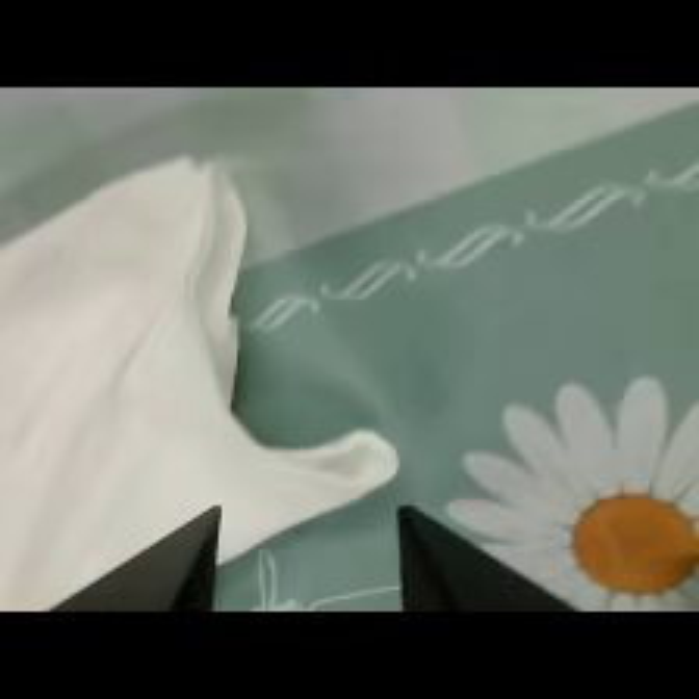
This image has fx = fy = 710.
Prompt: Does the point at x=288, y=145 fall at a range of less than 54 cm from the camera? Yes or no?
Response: yes

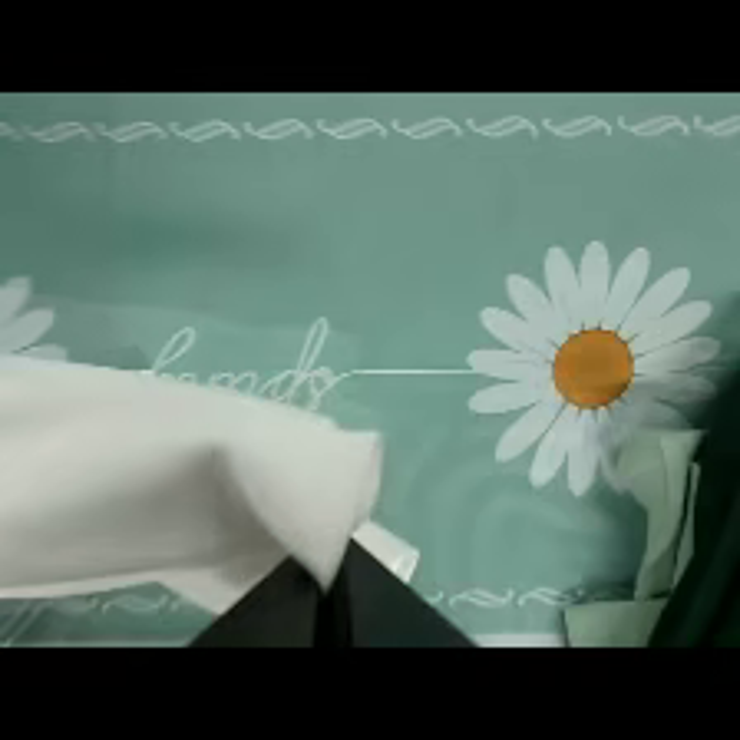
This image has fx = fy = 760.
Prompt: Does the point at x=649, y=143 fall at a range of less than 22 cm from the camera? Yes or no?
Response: no

